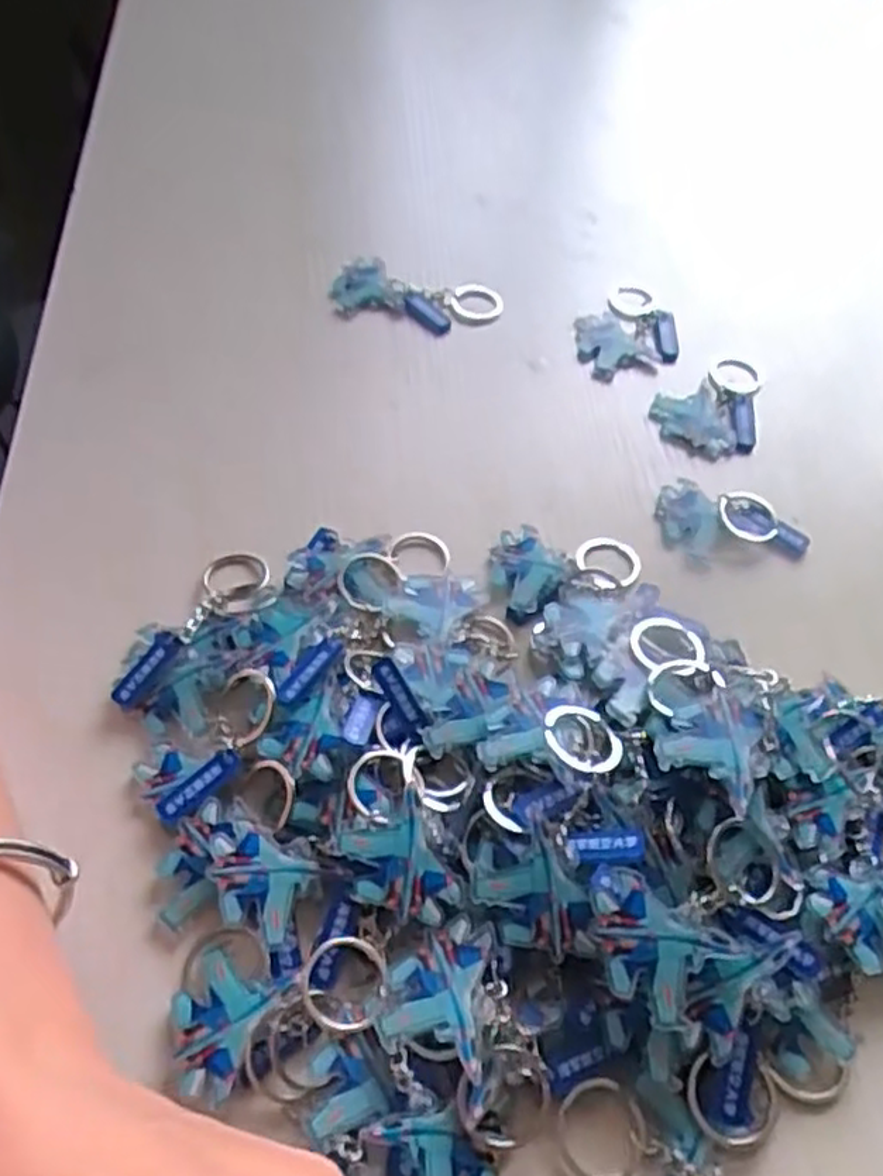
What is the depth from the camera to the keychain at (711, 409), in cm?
40.8
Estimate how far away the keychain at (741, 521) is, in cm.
36.4
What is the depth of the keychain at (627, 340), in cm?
43.5
